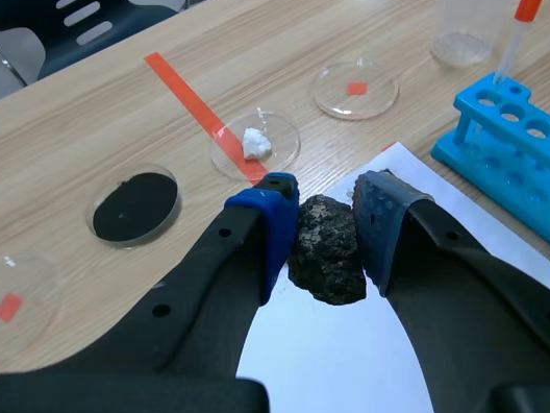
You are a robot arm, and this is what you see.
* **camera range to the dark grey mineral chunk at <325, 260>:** 13 cm
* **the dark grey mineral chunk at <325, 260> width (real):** 2 cm
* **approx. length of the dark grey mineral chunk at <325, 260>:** 4 cm
